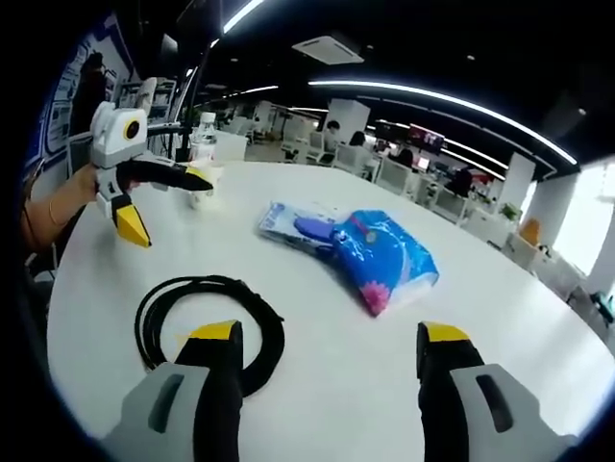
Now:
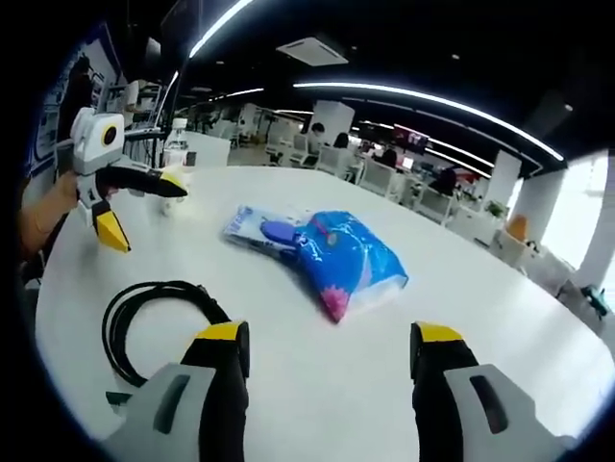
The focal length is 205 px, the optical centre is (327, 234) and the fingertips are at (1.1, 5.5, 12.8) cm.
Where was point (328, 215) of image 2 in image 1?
[366, 213]
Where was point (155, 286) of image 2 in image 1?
[191, 281]
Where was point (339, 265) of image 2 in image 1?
[380, 261]
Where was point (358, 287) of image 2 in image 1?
[400, 283]
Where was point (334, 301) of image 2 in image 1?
[375, 296]
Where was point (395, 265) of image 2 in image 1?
[429, 262]
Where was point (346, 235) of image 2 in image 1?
[385, 233]
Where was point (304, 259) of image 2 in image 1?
[343, 255]
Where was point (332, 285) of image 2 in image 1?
[372, 280]
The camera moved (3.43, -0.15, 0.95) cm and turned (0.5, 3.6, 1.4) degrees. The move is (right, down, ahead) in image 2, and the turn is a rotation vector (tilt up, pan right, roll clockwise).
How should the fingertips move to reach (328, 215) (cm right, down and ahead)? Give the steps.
Match in image 1: (366, 213)
Lens distortion: small
Without the rotation = (366, 213) rotated by (-0.5, -3.6, -1.4) degrees = (352, 214)
Parallax in x = 352 − 328 = 24 px
Pixels from centre = 352 − 327 = 25 px
Depth = (focal length × move right − pixels from centre × move ahead) / parallax = (205 × 3.43 − 25 × 0.95) / 24 = (703.15 − 23.75) / 24 = 679.4 / 24 = 28.3 cm
Right of the camera = (x − centre x) × depth / focal length = (328 − 327) × 28.3 / 205 = 0.1 cm
Down from the camera = (y − centre y) × depth / focal length = (215 − 234) × 28.3 / 205 = -2.6 cm
From the fingertips = (right, down, depth) − fingertips = (0.1, -2.6, 28.3) − (1.1, 5.5, 12.8) = (-1.0, -8.1, 15.5) cm
Would closing now pinch that exact spot? no
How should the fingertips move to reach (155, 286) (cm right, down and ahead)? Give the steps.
Match in image 1: (191, 281)
Lens distortion: too large to triangulate
Estimated depth ≈ 15.8 cm
Right of the camera ≈ -18.8 cm
Down from the camera ≈ 5.7 cm
From the fingertips = (right, down, depth) − fingertips = (-18.8, 5.7, 15.8) − (1.1, 5.5, 12.8) = (-19.9, 0.2, 3.0) cm
Would closing now pinch that exact spot? no
